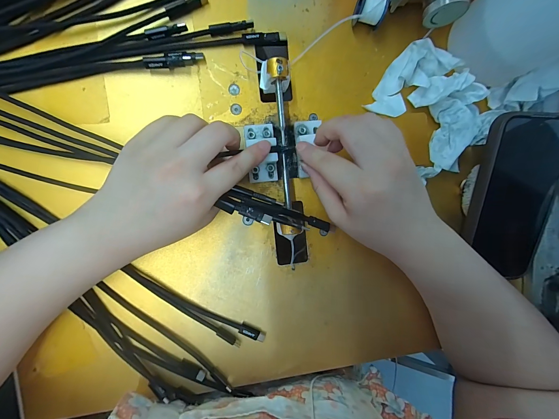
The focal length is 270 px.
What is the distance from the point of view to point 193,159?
0.577 feet

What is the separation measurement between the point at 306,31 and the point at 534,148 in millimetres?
236

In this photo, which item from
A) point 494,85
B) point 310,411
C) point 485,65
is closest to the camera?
point 310,411

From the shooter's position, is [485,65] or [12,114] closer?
[12,114]

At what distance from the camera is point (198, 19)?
241 millimetres

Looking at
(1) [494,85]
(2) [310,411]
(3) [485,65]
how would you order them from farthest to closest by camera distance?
(1) [494,85] > (3) [485,65] > (2) [310,411]

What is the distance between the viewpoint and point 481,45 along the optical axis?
235 mm

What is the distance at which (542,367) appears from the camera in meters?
0.21

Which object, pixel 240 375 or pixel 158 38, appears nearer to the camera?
pixel 158 38

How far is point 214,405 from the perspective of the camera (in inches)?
8.94

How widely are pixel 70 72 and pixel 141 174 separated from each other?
0.14 m

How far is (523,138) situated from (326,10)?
8.36 inches

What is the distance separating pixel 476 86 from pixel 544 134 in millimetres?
70

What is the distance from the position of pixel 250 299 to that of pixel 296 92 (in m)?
0.20

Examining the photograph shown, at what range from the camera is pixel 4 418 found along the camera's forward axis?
0.23m

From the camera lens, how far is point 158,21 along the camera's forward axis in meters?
0.23

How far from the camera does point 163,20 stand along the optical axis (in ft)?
0.77

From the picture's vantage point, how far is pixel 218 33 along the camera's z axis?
24.0cm

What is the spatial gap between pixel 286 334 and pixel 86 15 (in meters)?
0.34

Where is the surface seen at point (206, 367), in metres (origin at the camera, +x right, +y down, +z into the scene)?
(-0.069, 0.148, 0.251)

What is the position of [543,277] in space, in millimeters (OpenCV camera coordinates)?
(277, 72, 281)

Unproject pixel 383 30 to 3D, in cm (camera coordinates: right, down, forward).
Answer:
(10.2, -17.5, 26.2)

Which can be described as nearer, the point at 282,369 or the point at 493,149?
the point at 493,149
